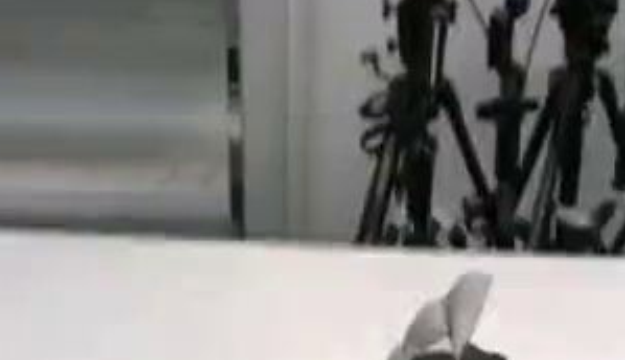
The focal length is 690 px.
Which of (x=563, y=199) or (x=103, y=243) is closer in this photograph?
(x=103, y=243)

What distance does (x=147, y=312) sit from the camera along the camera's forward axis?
1.567ft

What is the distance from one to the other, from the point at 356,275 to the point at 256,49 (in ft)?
2.964

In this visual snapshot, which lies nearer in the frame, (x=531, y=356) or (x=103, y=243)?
(x=531, y=356)

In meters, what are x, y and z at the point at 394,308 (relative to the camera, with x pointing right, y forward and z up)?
(0.057, 0.473, -0.089)

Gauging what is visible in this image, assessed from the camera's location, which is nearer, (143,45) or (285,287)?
(285,287)

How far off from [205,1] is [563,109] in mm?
670

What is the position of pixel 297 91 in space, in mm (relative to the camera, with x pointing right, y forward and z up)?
(-25, 1523, 187)

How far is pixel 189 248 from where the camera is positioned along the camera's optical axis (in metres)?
0.593

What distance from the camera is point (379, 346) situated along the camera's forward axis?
420mm

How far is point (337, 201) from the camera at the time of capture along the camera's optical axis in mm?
1576

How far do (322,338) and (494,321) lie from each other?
113 millimetres

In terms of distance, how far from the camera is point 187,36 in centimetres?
133.6

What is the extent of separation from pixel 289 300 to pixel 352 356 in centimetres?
9.2

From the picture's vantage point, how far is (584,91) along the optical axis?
3.459 ft

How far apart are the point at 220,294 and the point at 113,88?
3.109 ft

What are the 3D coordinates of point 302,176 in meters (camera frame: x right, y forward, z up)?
(-0.017, 1.560, 0.005)

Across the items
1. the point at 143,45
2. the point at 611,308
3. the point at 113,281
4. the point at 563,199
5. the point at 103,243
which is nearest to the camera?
the point at 611,308

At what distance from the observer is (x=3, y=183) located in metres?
1.049

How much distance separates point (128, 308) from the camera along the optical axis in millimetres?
482

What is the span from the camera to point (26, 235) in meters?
0.624

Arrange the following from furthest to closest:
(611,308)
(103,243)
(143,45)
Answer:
1. (143,45)
2. (103,243)
3. (611,308)

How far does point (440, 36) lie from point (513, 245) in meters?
0.379
